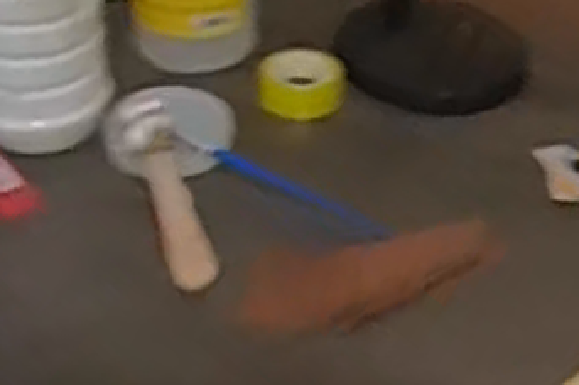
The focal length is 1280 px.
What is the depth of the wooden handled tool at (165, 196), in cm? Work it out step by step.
Edges: (132, 113), (210, 285)
Actual size parallel to the image plane ≈ 10.3 cm
Apparent size = sqrt((210 - 132)^2 + (285 - 113)^2) = 189 px
Distance = focal length * actual size / apparent size = 1280 * 10.3 / 189 = 69.8 cm
